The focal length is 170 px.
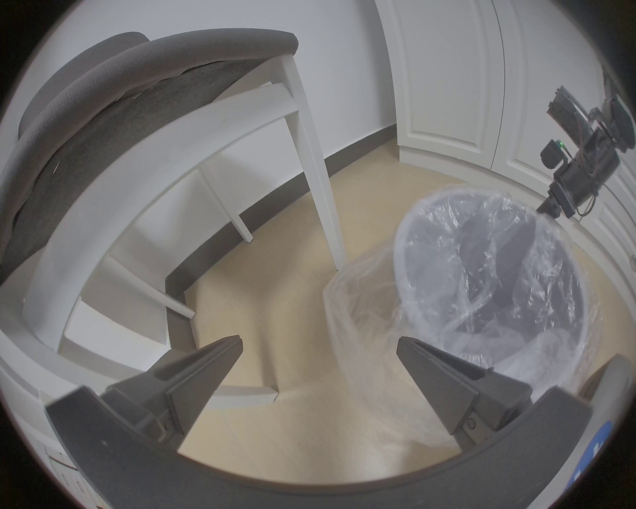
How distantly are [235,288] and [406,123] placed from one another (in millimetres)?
879

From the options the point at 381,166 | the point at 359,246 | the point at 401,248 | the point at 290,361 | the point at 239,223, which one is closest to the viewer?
the point at 401,248

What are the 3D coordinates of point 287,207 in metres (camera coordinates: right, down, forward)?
(-0.129, -0.194, 0.682)

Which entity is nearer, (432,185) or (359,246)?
(359,246)

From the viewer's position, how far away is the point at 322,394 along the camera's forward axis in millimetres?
264

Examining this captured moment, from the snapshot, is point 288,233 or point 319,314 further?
point 288,233

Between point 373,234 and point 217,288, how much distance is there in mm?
513

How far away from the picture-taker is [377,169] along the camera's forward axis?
28.08 inches

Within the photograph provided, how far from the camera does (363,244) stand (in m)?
0.467

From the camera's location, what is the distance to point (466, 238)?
0.657 feet

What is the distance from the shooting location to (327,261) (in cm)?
45.5

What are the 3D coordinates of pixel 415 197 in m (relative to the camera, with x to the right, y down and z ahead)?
(0.338, -0.201, 0.533)

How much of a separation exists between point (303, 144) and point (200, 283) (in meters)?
0.576

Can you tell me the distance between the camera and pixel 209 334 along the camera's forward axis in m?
0.399

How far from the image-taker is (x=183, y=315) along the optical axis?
42.7 centimetres

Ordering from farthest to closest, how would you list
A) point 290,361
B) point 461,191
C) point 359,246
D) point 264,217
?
1. point 264,217
2. point 359,246
3. point 290,361
4. point 461,191

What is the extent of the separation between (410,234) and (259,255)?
48.3cm

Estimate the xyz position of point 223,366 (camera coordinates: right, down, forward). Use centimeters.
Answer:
(-4.8, 5.7, 7.1)

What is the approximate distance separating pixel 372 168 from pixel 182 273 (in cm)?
89.5

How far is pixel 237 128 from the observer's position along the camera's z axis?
11.6cm

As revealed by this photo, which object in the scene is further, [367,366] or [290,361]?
[290,361]

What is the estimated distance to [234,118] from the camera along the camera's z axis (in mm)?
110

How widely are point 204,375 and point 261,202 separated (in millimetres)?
621
